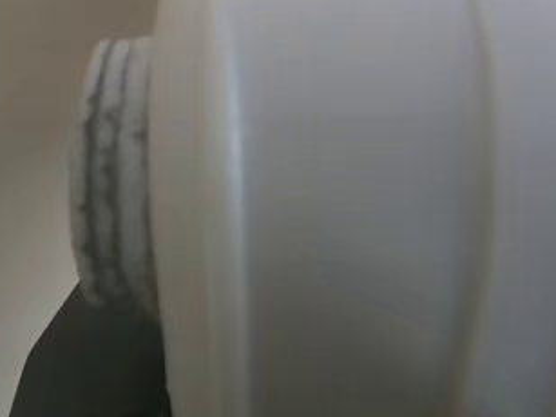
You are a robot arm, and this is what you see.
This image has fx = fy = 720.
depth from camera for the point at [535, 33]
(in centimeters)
5.8 cm
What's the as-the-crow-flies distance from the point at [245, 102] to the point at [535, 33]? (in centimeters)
2.4 cm
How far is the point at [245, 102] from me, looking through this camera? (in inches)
2.1 in
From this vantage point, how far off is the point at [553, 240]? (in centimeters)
5.8 cm
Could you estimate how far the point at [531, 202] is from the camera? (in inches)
2.3 in
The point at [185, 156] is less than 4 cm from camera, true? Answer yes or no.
no
